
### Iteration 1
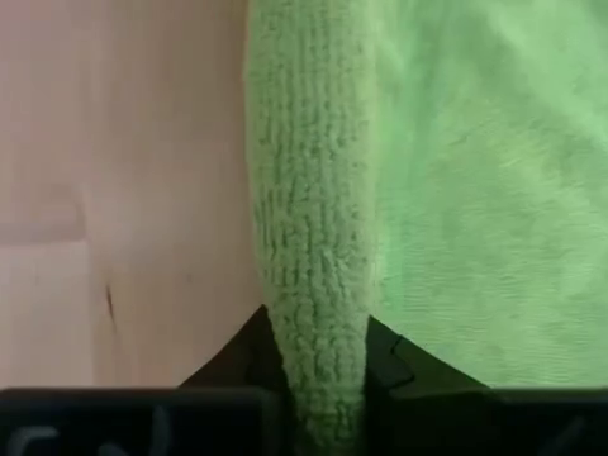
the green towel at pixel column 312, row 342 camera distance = 6.9 cm.
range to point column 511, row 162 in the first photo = 16.9 cm.
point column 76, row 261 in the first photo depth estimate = 11.8 cm.

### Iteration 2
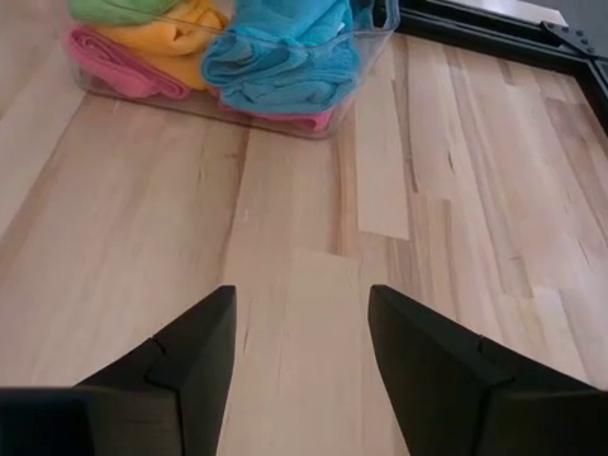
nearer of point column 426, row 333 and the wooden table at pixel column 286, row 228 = Point column 426, row 333.
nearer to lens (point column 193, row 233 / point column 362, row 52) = Point column 193, row 233.
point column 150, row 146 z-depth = 30.9 cm.

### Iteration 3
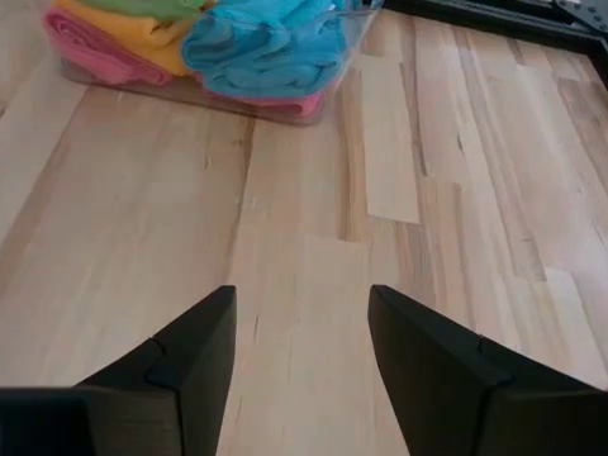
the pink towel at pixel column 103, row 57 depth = 30.2 cm.
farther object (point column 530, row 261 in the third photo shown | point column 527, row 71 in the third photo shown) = Point column 527, row 71 in the third photo shown.
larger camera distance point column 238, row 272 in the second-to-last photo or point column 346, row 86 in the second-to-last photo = Point column 346, row 86 in the second-to-last photo.
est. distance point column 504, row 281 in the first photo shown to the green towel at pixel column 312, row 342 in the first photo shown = 12.1 cm.
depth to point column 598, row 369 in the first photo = 17.4 cm.
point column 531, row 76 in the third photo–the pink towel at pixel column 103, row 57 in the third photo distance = 44.0 cm.
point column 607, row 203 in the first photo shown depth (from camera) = 18.5 cm.
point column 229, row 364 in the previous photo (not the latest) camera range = 9.2 cm.
